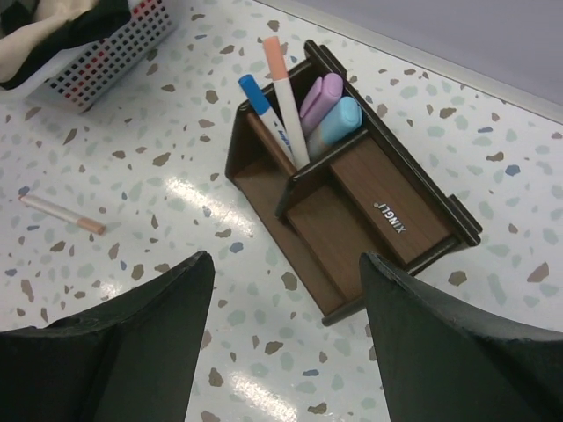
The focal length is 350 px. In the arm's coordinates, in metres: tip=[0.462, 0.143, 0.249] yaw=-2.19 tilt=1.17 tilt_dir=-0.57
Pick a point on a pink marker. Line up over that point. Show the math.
Pink marker: pixel (274, 56)
Where the gripper would land: (310, 290)
Error right in the image ≈ -0.018 m
Error up in the image ≈ 0.164 m
Image right, in the arm's axes = (cos(yaw), sin(yaw)) = (cos(-2.19), sin(-2.19)) = (-0.580, -0.814)
Image up, in the arm's axes = (-sin(yaw), cos(yaw)) = (0.814, -0.580)
Move = error right * image right + error up * image up = -0.018 * (-0.580, -0.814) + 0.164 * (0.814, -0.580) = (0.144, -0.080) m
New position = tip + move = (0.462, 0.143) + (0.144, -0.080) = (0.606, 0.063) m
Distance to move = sqrt(0.144^2 + (-0.080)^2) = 0.165 m
Lined up already (within 0.02 m)? 0.165 >= 0.02, so no
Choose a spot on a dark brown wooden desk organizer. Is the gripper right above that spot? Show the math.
Dark brown wooden desk organizer: pixel (321, 215)
Where the gripper would land: (310, 290)
Error right in the image ≈ 0.013 m
Error up in the image ≈ 0.060 m
Image right, in the arm's axes = (cos(yaw), sin(yaw)) = (cos(-2.19), sin(-2.19)) = (-0.580, -0.814)
Image up, in the arm's axes = (-sin(yaw), cos(yaw)) = (0.814, -0.580)
Move = error right * image right + error up * image up = 0.013 * (-0.580, -0.814) + 0.060 * (0.814, -0.580) = (0.041, -0.045) m
New position = tip + move = (0.462, 0.143) + (0.041, -0.045) = (0.503, 0.098) m
Distance to move = sqrt(0.041^2 + (-0.045)^2) = 0.061 m
Lined up (within 0.02 m)? 0.061 >= 0.02, so no
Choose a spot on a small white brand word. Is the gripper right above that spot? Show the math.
Small white brand word: pixel (382, 207)
Where the gripper would land: (310, 290)
Error right in the image ≈ 0.057 m
Error up in the image ≈ 0.052 m
Image right, in the arm's axes = (cos(yaw), sin(yaw)) = (cos(-2.19), sin(-2.19)) = (-0.580, -0.814)
Image up, in the arm's axes = (-sin(yaw), cos(yaw)) = (0.814, -0.580)
Move = error right * image right + error up * image up = 0.057 * (-0.580, -0.814) + 0.052 * (0.814, -0.580) = (0.009, -0.077) m
New position = tip + move = (0.462, 0.143) + (0.009, -0.077) = (0.471, 0.066) m
Distance to move = sqrt(0.009^2 + (-0.077)^2) = 0.078 m
Lined up (within 0.02 m)? 0.078 >= 0.02, so no
